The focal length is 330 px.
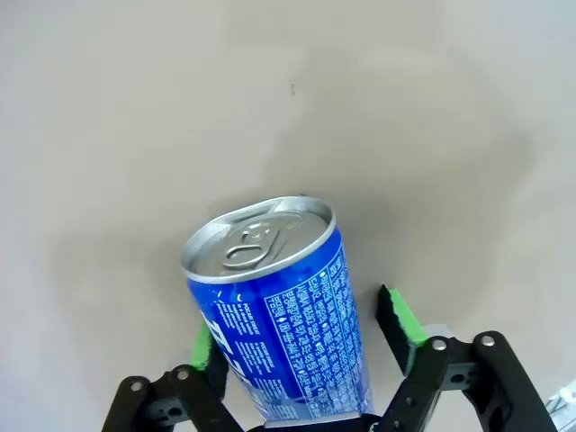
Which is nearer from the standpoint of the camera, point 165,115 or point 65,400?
point 165,115

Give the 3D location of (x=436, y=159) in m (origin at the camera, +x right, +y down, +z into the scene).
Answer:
(0.056, -0.024, 0.116)

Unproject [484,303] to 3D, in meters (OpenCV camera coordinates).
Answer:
(0.101, 0.043, 0.145)

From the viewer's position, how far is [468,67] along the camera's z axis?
10.1cm

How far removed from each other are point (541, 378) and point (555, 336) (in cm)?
5.1

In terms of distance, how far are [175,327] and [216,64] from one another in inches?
4.71

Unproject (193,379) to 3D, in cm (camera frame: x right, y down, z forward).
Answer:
(-3.0, 5.0, 9.3)

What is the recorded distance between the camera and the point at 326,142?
0.114m

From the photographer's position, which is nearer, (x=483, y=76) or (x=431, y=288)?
(x=483, y=76)

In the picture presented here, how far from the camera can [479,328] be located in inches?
5.98

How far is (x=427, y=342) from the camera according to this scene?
0.100m

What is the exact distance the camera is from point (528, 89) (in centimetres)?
10.2

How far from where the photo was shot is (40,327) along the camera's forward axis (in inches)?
6.03

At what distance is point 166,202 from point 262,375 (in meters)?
0.074

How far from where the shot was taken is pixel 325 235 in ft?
0.290

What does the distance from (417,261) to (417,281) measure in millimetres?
11

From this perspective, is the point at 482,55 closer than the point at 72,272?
Yes

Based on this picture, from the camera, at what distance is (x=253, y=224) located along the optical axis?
0.351 ft

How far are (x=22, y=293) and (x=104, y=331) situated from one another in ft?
0.195

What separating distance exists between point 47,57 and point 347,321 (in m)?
0.154

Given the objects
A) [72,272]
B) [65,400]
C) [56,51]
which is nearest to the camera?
[56,51]

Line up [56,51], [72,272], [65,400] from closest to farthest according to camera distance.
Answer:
1. [56,51]
2. [72,272]
3. [65,400]

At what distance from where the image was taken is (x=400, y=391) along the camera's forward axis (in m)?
0.080
